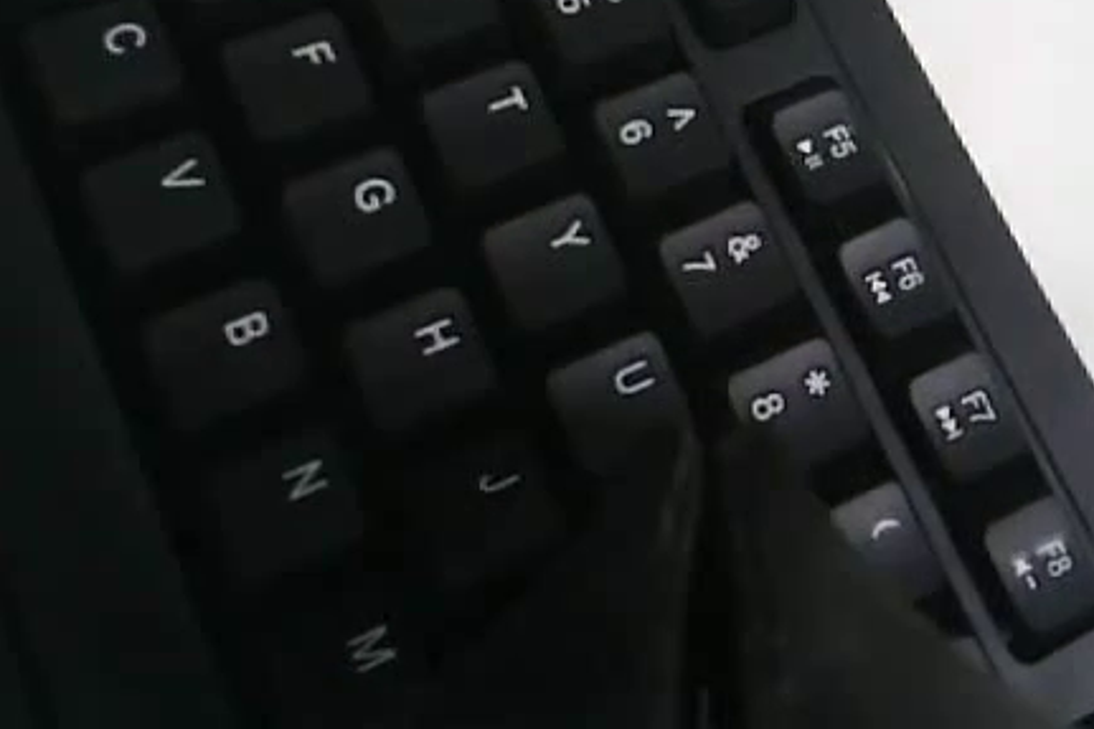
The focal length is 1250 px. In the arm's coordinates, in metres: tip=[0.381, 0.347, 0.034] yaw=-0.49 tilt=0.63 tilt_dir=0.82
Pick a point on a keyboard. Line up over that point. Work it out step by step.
Keyboard: at (425, 115)
Spot straight below the gripper: (663, 581)
Offset right in the picture ~ -0.030 m
Offset up in the picture ~ 0.053 m
Picture right, in the arm's axes = (cos(yaw), sin(yaw)) = (cos(-0.49), sin(-0.49)) = (0.882, -0.471)
Picture up, in the arm's axes = (-sin(yaw), cos(yaw)) = (0.471, 0.882)
Move = offset right * picture right + offset up * picture up = -0.030 * (0.882, -0.471) + 0.053 * (0.471, 0.882) = (-0.001, 0.061) m
Goal = tip + move = (0.381, 0.347) + (-0.001, 0.061) = (0.380, 0.408) m
Length of the move = sqrt((-0.001)**2 + 0.061**2) = 0.061 m
Lined up before the move (within 0.02 m)? 0.061 >= 0.02, so no
